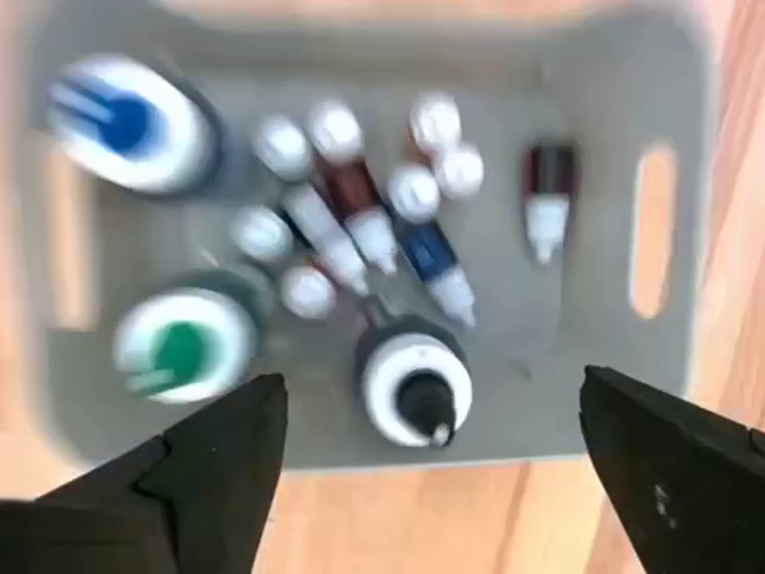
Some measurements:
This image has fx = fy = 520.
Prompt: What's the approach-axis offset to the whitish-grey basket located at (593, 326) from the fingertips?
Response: Around 0.110 meters

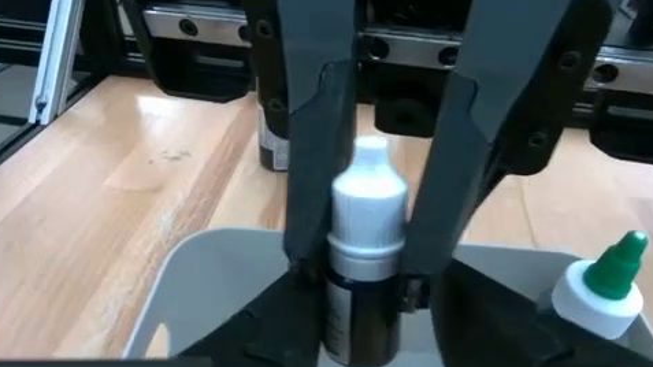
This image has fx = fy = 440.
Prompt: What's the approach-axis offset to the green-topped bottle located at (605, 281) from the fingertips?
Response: Around 0.037 meters

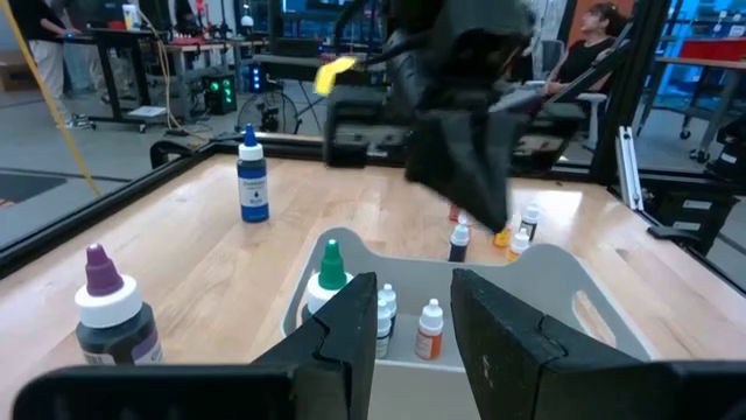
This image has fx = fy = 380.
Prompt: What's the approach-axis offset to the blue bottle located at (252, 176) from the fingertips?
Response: Around 0.328 meters

